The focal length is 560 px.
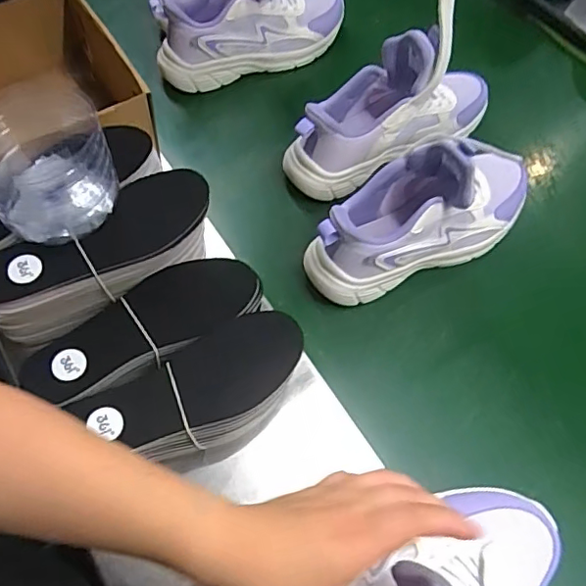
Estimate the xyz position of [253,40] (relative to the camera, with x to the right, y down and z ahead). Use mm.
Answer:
(-50, -306, 668)

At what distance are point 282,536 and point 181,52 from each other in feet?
1.874

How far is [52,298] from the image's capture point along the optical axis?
1.457 feet

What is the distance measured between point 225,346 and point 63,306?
0.477ft

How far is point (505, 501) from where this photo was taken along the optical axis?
1.394ft

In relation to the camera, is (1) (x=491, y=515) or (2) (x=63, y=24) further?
(2) (x=63, y=24)

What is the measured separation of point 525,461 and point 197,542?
0.346 metres

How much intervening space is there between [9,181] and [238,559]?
0.368m

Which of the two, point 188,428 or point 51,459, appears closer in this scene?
point 51,459

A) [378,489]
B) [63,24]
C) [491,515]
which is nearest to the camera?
[378,489]

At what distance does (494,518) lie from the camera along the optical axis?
1.357ft

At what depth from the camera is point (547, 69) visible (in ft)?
2.457

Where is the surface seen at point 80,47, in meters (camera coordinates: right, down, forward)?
(-0.241, -0.278, 0.607)

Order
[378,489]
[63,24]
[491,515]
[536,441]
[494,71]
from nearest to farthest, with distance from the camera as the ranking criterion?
[378,489] < [491,515] < [536,441] < [63,24] < [494,71]

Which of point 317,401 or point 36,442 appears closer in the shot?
point 36,442

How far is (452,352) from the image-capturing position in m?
0.558

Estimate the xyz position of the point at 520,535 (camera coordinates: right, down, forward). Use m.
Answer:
(0.158, 0.170, 0.409)

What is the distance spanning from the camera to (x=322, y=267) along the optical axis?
21.34 inches

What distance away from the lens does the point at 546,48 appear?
0.752 meters

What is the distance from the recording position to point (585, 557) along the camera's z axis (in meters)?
0.474

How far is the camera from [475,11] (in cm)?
82.3

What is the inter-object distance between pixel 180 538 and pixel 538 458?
363 mm

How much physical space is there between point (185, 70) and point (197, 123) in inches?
2.66
